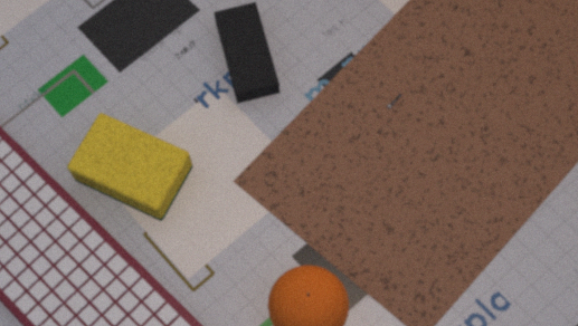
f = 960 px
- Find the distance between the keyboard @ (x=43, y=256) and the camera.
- 0.995 m
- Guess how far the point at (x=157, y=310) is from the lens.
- 0.970 m
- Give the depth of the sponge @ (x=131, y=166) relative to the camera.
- 1.007 m
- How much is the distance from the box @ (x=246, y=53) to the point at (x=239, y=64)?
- 0.016 m
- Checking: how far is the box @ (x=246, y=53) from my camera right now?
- 1.072 m
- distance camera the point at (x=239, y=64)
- 1.066 m
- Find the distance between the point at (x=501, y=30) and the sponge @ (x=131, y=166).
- 0.439 m
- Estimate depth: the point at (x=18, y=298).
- 0.978 m
